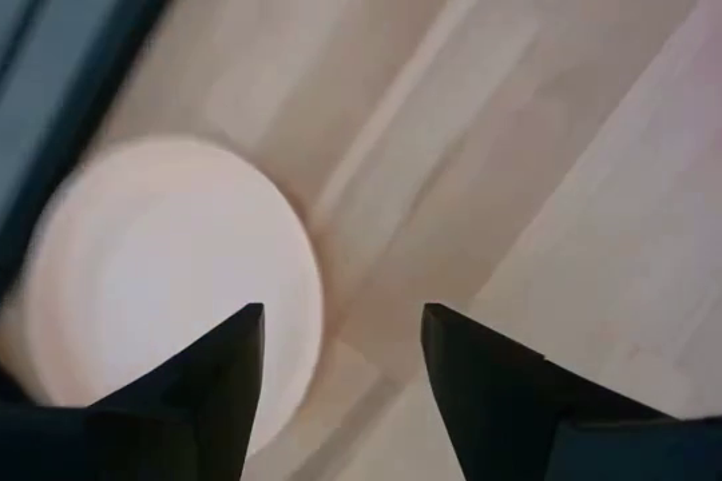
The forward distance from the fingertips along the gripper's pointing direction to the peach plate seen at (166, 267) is 149 mm.
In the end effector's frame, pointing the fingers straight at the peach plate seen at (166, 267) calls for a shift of 94 mm left and 49 mm down.
